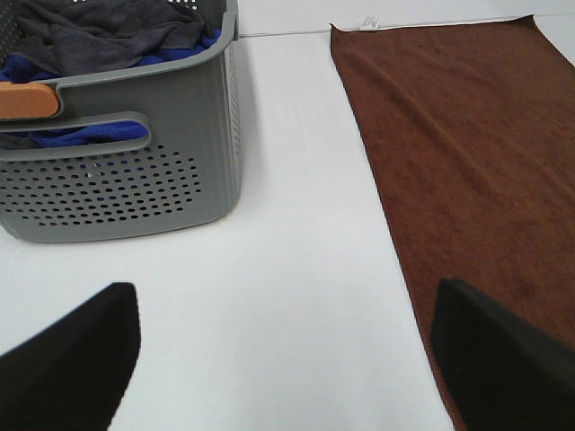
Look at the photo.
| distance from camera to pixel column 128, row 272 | 0.416 m |
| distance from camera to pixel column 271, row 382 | 0.347 m |
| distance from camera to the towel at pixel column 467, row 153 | 0.511 m |
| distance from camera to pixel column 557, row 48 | 0.653 m |
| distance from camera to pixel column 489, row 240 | 0.430 m |
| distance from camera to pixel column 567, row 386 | 0.070 m |
